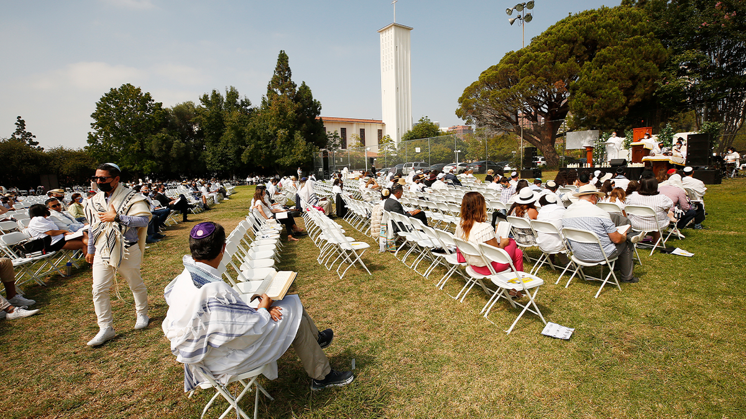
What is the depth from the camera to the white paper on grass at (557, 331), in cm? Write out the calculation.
Opposite edges: (544, 327), (571, 334)
Real size across the line of sight ≈ 26.4 cm
Apparent size = √((571 - 544)² + (334 - 327)²) = 28 px
Focal length ≈ 340 px
Distance from the camera = focal length · real size / apparent size = 340 · 26.4 / 28 = 320.6 cm
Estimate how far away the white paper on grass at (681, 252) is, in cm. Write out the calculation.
Opposite edges: (673, 250), (693, 255)
Real size across the line of sight ≈ 31.1 cm
Apparent size = √((693 - 673)² + (255 - 250)²) = 21 px
Distance from the camera = focal length · real size / apparent size = 340 · 31.1 / 21 = 503.5 cm
